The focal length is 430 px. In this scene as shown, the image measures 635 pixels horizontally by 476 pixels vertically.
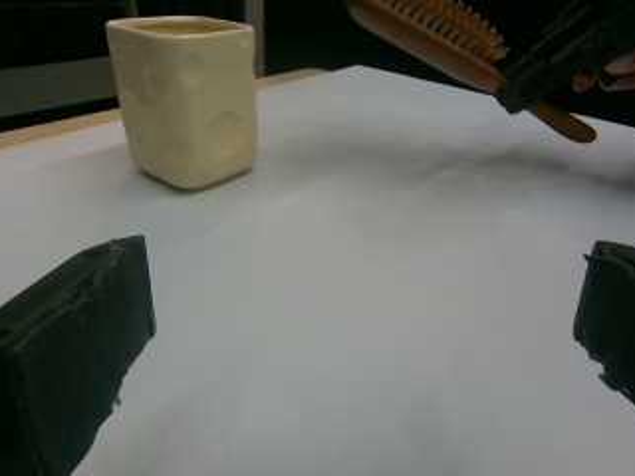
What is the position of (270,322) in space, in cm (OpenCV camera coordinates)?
(-2.4, 4.3, 22.1)

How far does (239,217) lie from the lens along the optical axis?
0.999ft

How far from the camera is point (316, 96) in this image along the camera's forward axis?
56.5 cm

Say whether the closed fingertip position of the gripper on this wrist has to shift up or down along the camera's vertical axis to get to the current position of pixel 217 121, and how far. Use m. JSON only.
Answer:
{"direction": "up", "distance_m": 0.091}

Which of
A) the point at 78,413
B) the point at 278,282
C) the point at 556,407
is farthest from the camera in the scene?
the point at 278,282

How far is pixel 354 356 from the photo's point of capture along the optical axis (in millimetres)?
206

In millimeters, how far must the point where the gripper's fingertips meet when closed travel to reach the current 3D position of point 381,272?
150

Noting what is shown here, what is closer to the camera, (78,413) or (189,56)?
(78,413)

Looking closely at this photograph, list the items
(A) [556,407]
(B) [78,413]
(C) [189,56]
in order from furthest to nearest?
(C) [189,56] → (A) [556,407] → (B) [78,413]

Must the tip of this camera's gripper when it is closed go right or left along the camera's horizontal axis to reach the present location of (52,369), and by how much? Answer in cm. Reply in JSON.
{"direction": "left", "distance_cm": 4.9}

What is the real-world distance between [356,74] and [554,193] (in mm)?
403

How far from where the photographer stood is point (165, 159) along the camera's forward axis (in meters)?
0.314

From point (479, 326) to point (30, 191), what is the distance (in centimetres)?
32.0

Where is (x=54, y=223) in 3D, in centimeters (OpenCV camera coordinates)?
(-17.3, -1.0, 28.5)

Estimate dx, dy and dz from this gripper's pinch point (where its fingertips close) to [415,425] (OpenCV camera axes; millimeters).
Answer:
(29, 70, 63)

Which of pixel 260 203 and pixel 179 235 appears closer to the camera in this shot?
pixel 179 235

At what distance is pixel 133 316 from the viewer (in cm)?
8.3

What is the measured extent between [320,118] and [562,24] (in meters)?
0.247

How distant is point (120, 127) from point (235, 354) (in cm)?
32.4

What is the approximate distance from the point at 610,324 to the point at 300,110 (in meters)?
0.472

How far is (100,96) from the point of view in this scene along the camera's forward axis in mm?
1695

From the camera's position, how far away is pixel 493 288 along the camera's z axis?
9.98 inches

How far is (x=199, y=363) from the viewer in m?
0.196

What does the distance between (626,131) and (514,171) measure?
24.2 centimetres

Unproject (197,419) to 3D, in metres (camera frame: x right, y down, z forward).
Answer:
(-0.048, 0.073, 0.173)

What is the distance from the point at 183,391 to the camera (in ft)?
0.604

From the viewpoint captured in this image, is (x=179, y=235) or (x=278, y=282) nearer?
(x=278, y=282)
